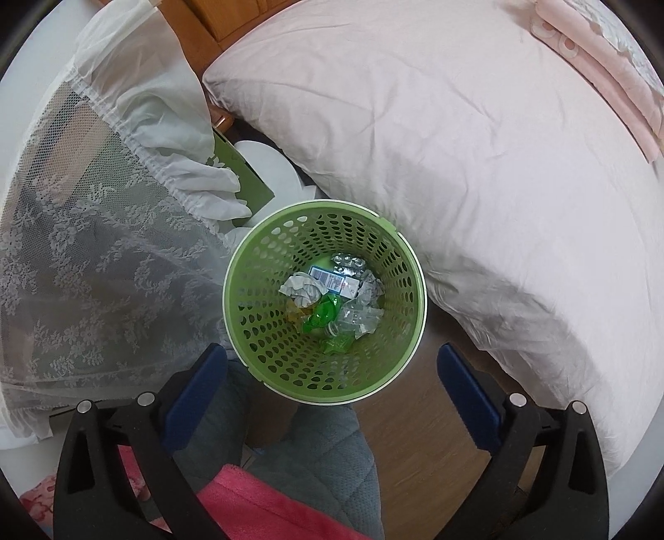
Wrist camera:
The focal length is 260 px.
1. Please report the distance between the lens and the small printed box at (336, 283). Measure in centimeters. Number only.
51.9
2. What distance separates the spot at pixel (304, 289) from the foil blister pack at (348, 262), in centimeters? Number only.
10.4
3. Could you check if the green perforated waste basket at (265, 353) is closer to the camera than 63 cm? (yes/no)
yes
4. Camera-to-foil blister pack at (348, 262) range, in centimeters? Number only.
52.2
